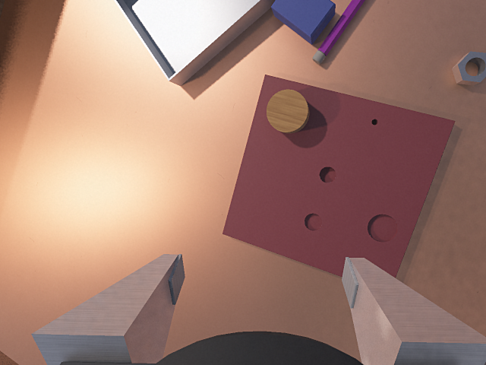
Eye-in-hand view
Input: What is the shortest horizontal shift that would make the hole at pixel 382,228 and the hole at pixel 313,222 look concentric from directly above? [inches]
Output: 3
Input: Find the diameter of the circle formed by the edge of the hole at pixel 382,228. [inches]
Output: 1
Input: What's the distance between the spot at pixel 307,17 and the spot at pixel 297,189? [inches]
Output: 7
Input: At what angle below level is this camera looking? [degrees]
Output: 72
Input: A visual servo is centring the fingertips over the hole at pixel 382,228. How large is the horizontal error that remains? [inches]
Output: 3
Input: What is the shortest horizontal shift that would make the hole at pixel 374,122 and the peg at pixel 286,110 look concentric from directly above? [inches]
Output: 3
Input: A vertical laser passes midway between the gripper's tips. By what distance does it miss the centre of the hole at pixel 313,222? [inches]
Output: 1
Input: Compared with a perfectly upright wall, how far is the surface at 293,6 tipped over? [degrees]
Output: 90
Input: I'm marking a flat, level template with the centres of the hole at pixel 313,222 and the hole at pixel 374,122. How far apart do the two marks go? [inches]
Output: 5
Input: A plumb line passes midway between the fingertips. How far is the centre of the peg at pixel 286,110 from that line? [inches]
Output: 4
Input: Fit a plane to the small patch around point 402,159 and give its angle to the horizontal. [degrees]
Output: 0
